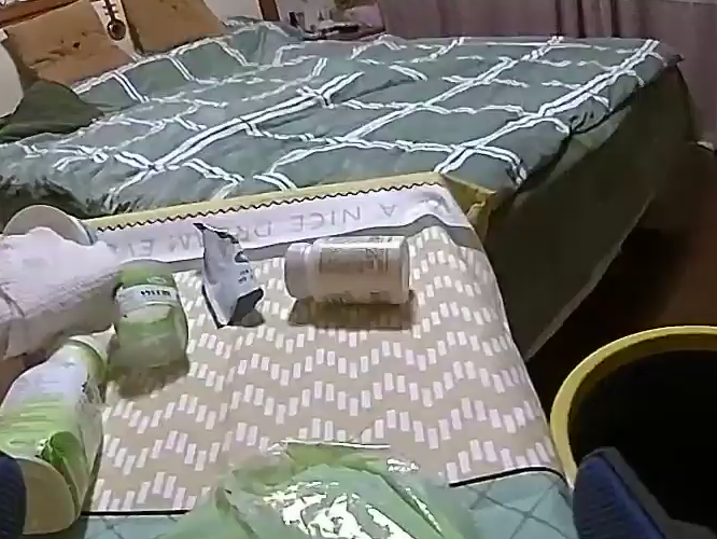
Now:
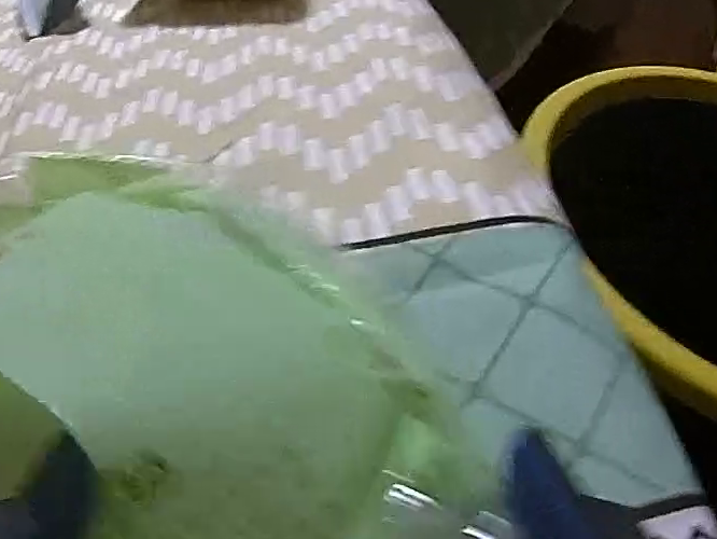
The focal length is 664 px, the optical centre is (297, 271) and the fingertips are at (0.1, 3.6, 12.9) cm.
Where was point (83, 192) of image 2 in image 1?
[320, 463]
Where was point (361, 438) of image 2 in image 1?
out of view
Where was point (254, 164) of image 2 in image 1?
[385, 438]
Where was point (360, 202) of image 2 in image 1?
[444, 462]
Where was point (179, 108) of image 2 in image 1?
[336, 397]
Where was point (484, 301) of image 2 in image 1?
[505, 515]
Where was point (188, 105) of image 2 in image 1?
[342, 395]
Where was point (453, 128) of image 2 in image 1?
[499, 413]
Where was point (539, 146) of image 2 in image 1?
[566, 405]
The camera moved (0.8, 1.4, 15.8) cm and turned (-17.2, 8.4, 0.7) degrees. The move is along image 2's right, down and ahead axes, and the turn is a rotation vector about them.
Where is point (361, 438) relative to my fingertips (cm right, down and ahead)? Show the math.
Match in image 1: out of view, so can't triangulate
Estimated depth ~ 9.5 cm
Right of the camera = (x - centre x) * depth / focal length = (361 - 297) * 9.5 / 664 = 0.9 cm
Down from the camera = (y - centre y) * depth / focal length = (438 - 271) * 9.5 / 664 = 2.4 cm
From the fingertips = (right, down, depth) - fingertips = (0.9, 2.4, 9.5) - (0.1, 3.6, 12.9) = (0.8, -1.2, -3.4) cm
Between the fingers? no
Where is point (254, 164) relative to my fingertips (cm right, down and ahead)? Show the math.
Match in image 1: (385, 438)
Lens distortion: too large to triangulate
Estimated depth ~ 19.9 cm
Right of the camera = (x - centre x) * depth / focal length = (254 - 297) * 19.9 / 664 = -1.3 cm
Down from the camera = (y - centre y) * depth / focal length = (164 - 271) * 19.9 / 664 = -3.2 cm
From the fingertips = (right, down, depth) - fingertips = (-1.3, -3.2, 19.9) - (0.1, 3.6, 12.9) = (-1.4, -6.8, 7.0) cm
Between the fingers? no
